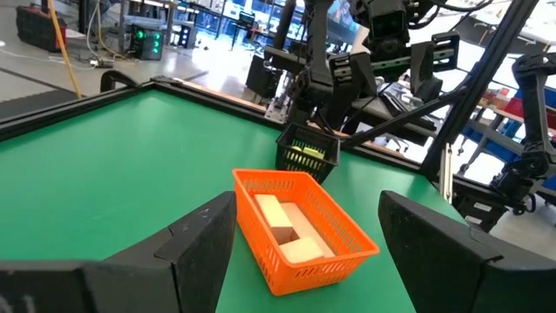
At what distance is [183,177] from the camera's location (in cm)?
39.6

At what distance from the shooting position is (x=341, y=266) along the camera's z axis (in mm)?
269

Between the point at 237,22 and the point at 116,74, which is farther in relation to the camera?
the point at 237,22

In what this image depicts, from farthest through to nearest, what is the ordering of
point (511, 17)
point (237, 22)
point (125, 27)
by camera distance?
1. point (237, 22)
2. point (125, 27)
3. point (511, 17)

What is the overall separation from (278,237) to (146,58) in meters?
4.188

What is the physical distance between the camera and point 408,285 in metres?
0.085

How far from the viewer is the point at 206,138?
53.1 centimetres

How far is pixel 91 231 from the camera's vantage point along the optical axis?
26.8 centimetres

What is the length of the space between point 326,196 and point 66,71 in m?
3.461

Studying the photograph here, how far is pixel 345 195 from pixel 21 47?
4.036m

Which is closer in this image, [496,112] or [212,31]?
[496,112]

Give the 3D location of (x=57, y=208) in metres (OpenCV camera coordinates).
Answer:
(-0.220, 0.052, 0.281)

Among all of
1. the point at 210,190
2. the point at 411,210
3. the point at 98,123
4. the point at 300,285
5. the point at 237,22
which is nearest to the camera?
the point at 411,210

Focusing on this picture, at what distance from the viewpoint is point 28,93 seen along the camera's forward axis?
2221mm

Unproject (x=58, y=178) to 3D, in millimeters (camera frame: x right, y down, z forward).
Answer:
(-248, 25, 318)

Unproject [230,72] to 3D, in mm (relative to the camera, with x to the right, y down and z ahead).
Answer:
(-733, -1291, 4371)

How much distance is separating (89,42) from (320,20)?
4.051 m

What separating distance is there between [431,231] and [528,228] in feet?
11.370

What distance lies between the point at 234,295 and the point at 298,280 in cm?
6.0

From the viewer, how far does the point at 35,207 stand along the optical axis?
10.72 inches

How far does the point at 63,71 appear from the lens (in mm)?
2854

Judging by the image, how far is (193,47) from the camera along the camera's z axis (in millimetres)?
4417

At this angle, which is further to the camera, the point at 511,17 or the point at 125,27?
the point at 125,27
